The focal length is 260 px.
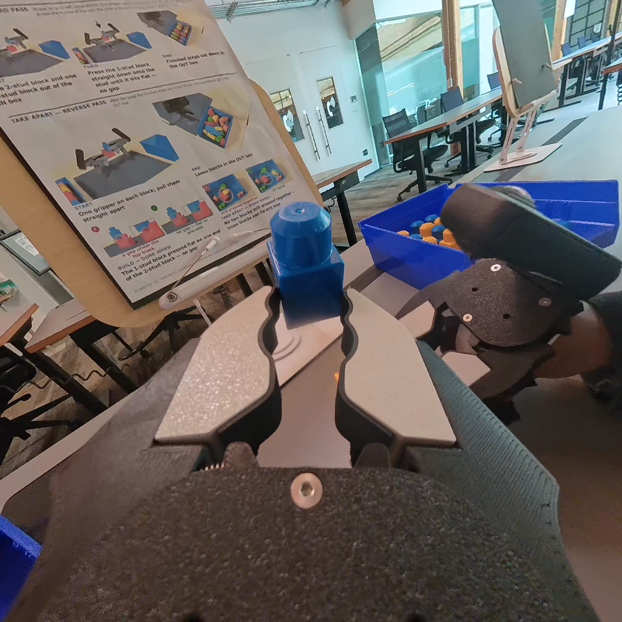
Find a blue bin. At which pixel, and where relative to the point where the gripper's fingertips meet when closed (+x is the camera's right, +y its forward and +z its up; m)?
(420, 249), offset (0.154, 0.220, 0.077)

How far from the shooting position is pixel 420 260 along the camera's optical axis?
0.381 meters

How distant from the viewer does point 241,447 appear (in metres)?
0.059

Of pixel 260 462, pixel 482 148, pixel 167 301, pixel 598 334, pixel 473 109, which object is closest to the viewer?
pixel 598 334

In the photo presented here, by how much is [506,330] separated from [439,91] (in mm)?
6330

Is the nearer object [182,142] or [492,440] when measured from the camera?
[492,440]

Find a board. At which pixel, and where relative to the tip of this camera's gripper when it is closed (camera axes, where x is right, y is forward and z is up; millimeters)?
(134, 134), offset (-202, 158, 194)

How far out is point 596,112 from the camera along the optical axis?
3.626 feet

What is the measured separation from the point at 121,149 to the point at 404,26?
6.864m

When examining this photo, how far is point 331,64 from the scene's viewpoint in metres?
4.903

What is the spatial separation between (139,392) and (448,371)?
0.297ft

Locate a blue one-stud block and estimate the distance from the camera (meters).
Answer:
[304, 260], 0.113 meters

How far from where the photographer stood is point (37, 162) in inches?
10.37

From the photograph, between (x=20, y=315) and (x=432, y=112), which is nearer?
(x=20, y=315)

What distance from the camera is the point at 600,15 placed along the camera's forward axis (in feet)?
13.957

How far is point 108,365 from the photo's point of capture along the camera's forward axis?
1.625 metres

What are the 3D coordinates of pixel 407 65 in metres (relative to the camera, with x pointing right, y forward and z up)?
(1.774, 4.786, 4.495)

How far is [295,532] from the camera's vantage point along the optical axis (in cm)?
4.4

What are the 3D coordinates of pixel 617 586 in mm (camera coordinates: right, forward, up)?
(169, 144, -152)

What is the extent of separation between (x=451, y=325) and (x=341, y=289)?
0.135 meters
